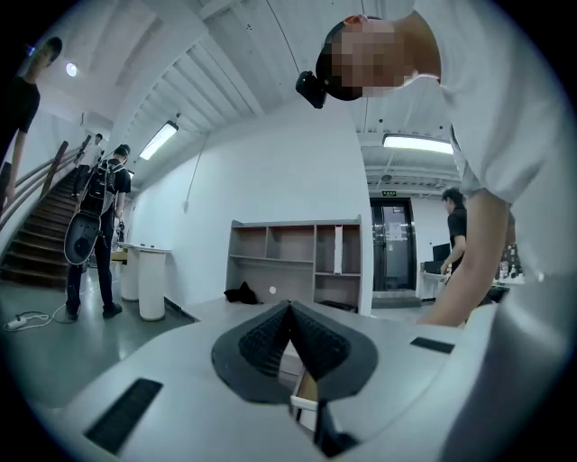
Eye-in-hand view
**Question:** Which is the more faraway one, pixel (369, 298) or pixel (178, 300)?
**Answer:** Pixel (178, 300).

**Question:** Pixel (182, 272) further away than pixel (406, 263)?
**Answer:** No.

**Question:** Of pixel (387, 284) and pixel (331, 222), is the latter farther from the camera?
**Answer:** No.

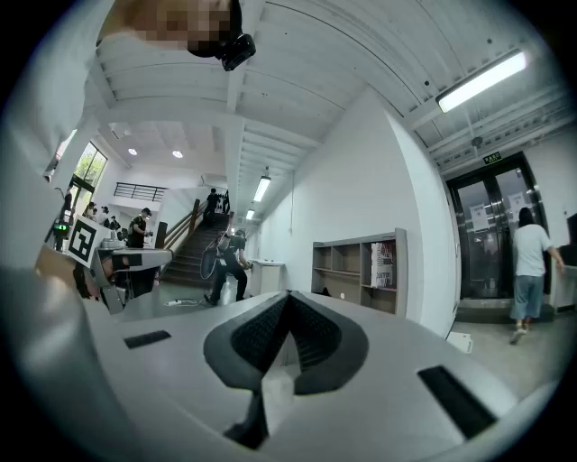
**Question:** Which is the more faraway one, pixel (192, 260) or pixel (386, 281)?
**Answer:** Pixel (192, 260).

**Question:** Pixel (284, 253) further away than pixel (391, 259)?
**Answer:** Yes.

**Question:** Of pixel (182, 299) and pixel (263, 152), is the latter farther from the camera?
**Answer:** Yes.

